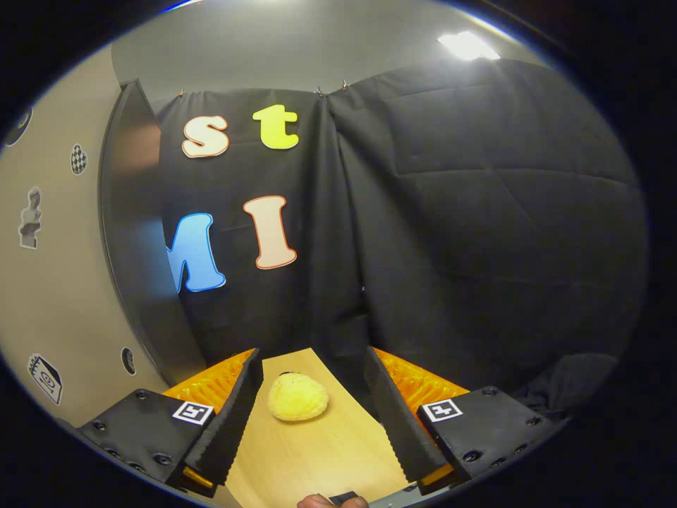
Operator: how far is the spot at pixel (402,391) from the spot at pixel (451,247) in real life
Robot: 617 millimetres.
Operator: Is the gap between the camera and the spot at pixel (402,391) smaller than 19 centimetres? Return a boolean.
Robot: True
